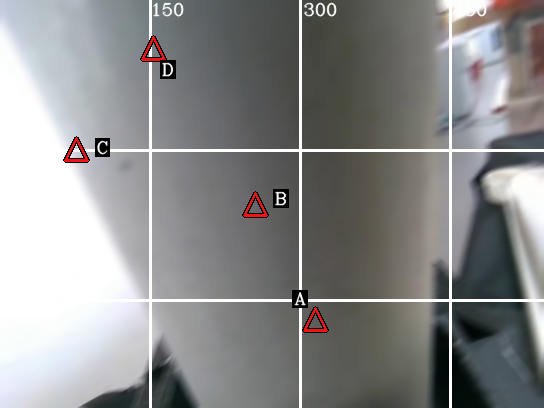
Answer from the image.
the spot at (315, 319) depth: 2 in
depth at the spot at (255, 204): 2 in
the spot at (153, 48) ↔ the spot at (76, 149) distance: 1 in
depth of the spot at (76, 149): 2 in
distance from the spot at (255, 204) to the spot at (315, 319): 1 in
